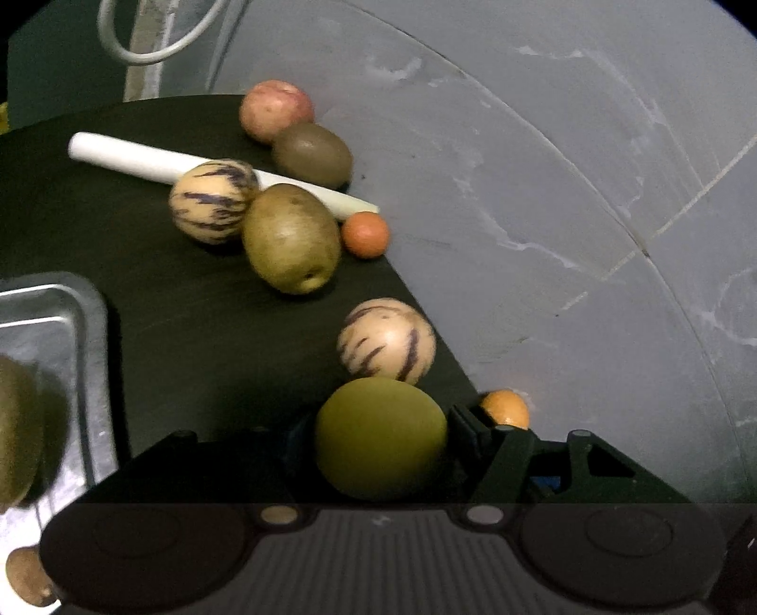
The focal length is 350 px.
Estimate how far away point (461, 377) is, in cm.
23.4
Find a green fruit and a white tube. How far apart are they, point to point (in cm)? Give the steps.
Green fruit: pixel (379, 430), depth ~ 11.8 cm
White tube: pixel (117, 154), depth ~ 16.4 cm
Difference in the image plane ~ 23.7 cm
Depth difference = 16.4 - 11.8 = 4.6 cm
Distance = sqrt(difference in the image plane**2 + depth difference**2) = sqrt(23.7**2 + 4.6**2) = 24.1 cm
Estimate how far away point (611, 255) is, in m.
0.147
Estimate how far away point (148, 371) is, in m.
0.141
